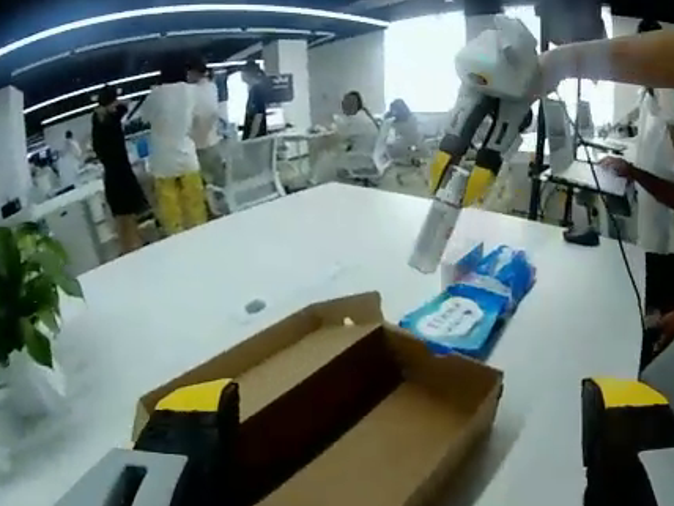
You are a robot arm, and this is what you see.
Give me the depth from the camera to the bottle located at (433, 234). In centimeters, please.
34.7 cm

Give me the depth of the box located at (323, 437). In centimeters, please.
33.2 cm

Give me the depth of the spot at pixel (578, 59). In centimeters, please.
27.1 cm

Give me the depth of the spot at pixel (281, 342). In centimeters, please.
46.9 cm

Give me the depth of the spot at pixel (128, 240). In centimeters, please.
231.1 cm

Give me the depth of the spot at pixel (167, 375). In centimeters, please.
44.8 cm

